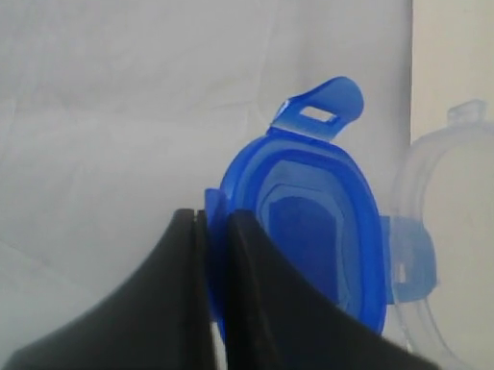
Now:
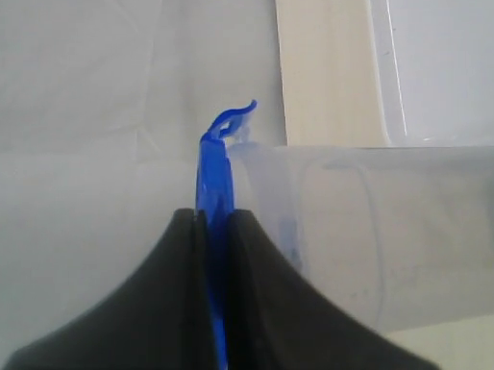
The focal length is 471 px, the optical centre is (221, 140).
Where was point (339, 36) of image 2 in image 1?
out of view
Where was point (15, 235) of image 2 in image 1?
[123, 199]
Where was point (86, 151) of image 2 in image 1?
[196, 123]
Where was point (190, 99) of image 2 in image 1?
[307, 79]
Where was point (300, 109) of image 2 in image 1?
[433, 99]
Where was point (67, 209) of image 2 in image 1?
[173, 179]
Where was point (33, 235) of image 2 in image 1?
[139, 201]
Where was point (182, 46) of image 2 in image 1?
[303, 22]
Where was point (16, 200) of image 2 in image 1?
[127, 164]
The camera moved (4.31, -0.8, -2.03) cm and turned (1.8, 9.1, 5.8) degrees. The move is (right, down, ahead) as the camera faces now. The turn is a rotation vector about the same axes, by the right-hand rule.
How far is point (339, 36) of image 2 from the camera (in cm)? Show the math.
In image 1: out of view, so can't triangulate
Estimated depth ≈ 43.9 cm
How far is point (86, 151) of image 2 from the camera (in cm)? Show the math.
In image 1: (196, 123)
Lens distortion: small
With the camera's turn undone = (196, 123) rotated by (-1.8, -9.1, -5.8) degrees = (119, 144)
Shift in x = 119 − 86 = 33 px
Pixels from centre = 119 − 221 = -102 px
Depth = (focal length × move right − pixels from centre × move ahead) ÷ shift = (471 × 4.31 − (-102) × (-2.03)) ÷ 33 = (2030.01 − 207.06) ÷ 33 = 1822.95 ÷ 33 = 55.2 cm
